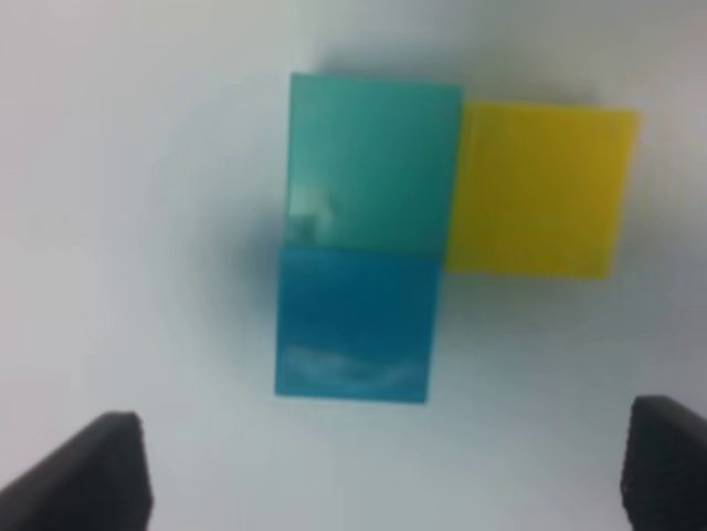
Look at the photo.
The spot at pixel (690,87) or the spot at pixel (22,491): which one is nearer the camera?

The spot at pixel (22,491)

The spot at pixel (387,318) or the spot at pixel (360,30): which one is nearer the camera?

The spot at pixel (387,318)

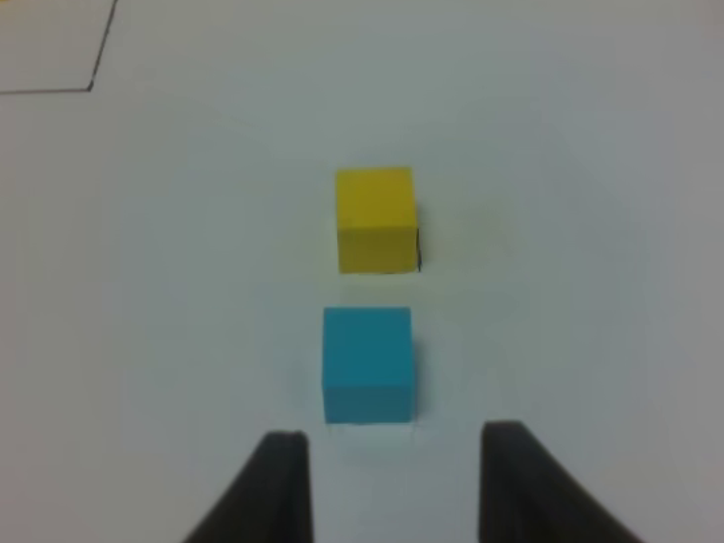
The spot at pixel (518,87) or the spot at pixel (253,373): which one is nearer the camera?

The spot at pixel (253,373)

The spot at pixel (553,341) or the spot at pixel (268,150): which one is nearer the camera?

The spot at pixel (553,341)

